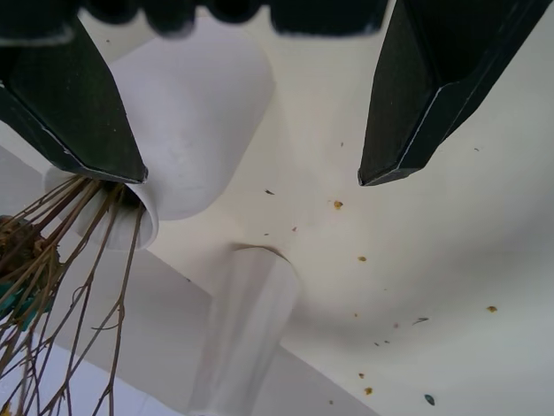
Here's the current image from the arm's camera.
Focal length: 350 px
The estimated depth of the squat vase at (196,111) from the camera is 15.8 centimeters.
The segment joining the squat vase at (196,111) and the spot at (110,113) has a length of 7.4 centimeters.
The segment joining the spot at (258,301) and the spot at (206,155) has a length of 18.2 centimeters.
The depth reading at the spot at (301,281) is 36.9 centimeters.
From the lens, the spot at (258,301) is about 30.7 centimeters away.
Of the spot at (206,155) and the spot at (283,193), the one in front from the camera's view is the spot at (206,155).
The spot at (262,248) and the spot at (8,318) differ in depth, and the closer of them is the spot at (8,318).
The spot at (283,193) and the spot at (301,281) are 11.5 centimeters apart.
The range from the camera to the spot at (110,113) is 8.7 centimeters.
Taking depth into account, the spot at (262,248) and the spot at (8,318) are 23.7 centimeters apart.
